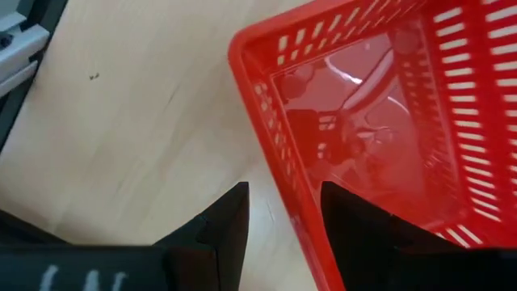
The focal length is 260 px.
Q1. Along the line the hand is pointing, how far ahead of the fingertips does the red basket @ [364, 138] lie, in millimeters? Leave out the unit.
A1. 44

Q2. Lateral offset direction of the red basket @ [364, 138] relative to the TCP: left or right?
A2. right

